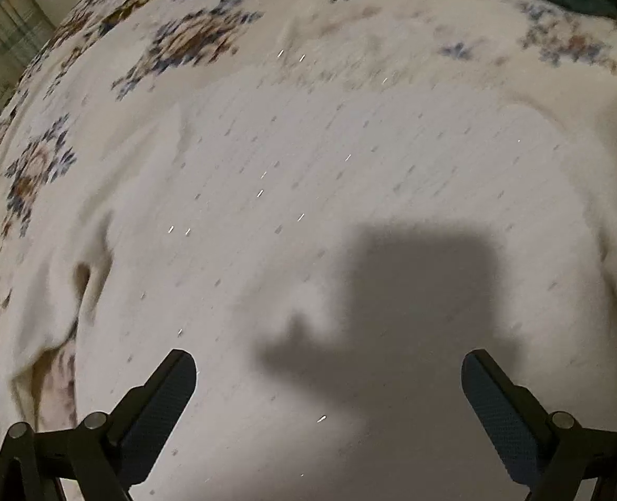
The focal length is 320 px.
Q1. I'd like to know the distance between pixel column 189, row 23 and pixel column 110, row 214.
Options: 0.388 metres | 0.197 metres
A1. 0.388 metres

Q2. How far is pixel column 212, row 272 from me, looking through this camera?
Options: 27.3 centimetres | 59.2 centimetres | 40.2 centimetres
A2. 27.3 centimetres

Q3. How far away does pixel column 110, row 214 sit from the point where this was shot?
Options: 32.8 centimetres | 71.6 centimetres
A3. 32.8 centimetres

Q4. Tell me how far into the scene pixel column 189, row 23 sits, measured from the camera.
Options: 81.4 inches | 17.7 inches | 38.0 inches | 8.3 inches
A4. 17.7 inches

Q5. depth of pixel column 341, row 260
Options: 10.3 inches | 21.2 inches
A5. 10.3 inches

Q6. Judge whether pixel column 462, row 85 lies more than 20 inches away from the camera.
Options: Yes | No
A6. No

